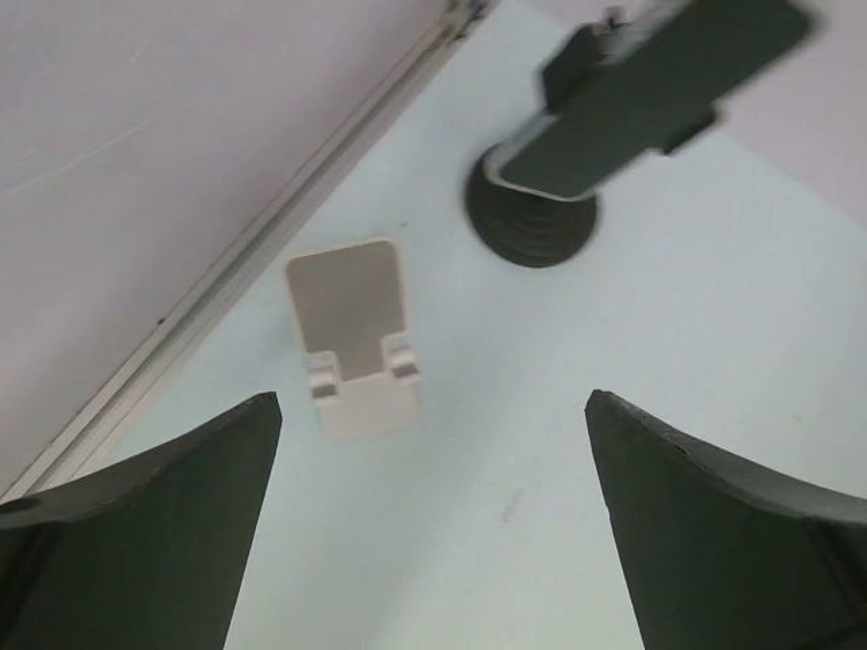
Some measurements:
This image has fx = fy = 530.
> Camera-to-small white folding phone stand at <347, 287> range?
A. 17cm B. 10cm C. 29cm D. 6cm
C
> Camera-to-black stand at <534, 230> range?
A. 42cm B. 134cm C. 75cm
A
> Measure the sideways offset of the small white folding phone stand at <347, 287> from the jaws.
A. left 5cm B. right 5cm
A
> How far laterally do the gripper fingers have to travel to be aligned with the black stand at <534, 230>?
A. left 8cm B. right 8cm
B
